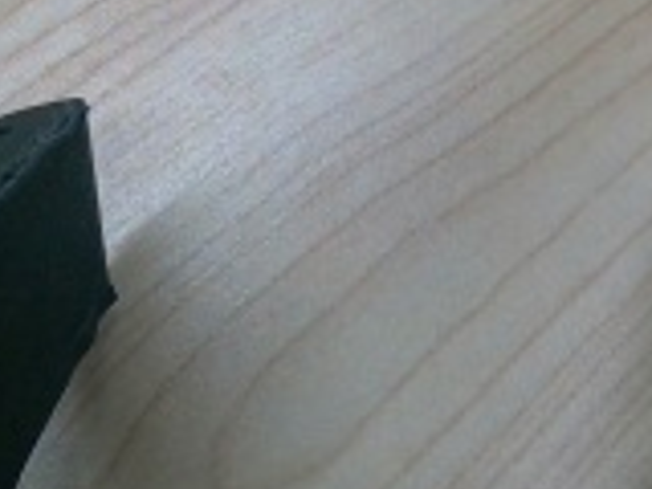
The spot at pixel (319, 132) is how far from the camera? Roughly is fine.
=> 12 centimeters.
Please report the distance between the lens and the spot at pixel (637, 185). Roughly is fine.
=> 11 centimeters.
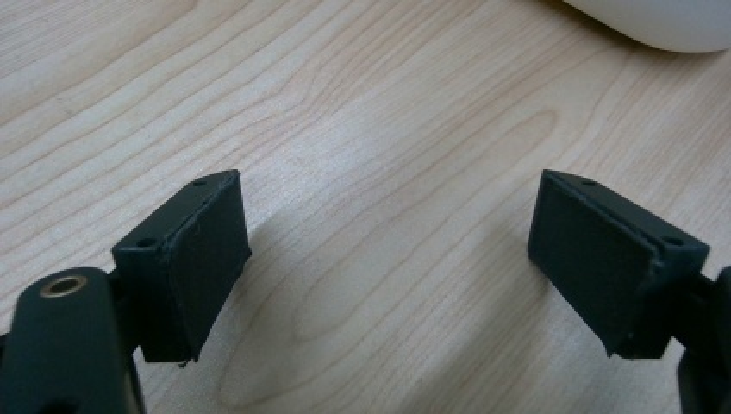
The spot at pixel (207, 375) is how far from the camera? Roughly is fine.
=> 10 centimeters.
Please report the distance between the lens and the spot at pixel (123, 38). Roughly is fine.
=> 14 centimeters.
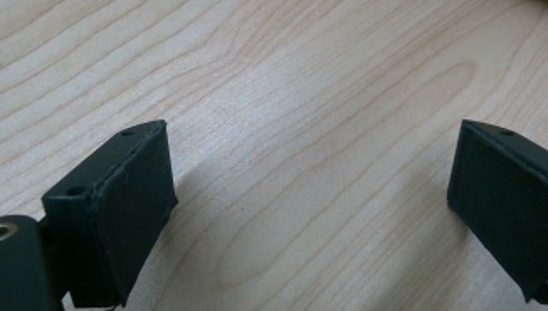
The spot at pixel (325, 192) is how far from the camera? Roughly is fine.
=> 11 centimeters.
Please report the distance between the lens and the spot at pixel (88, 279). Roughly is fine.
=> 7 centimeters.
